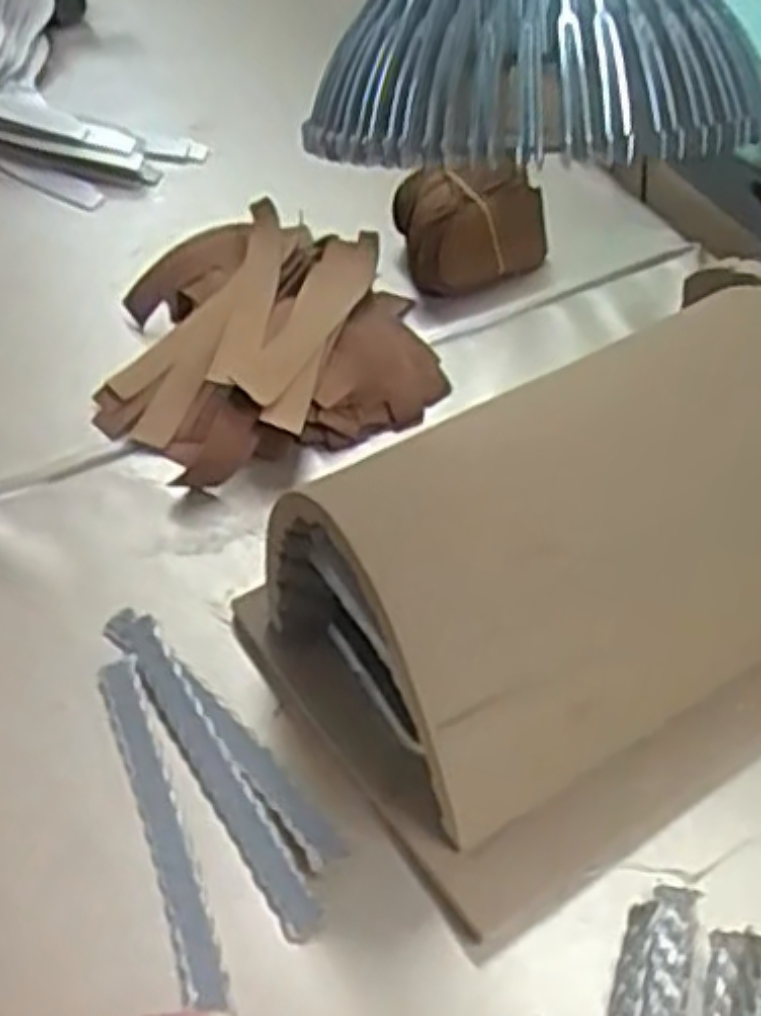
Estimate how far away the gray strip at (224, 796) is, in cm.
40.0
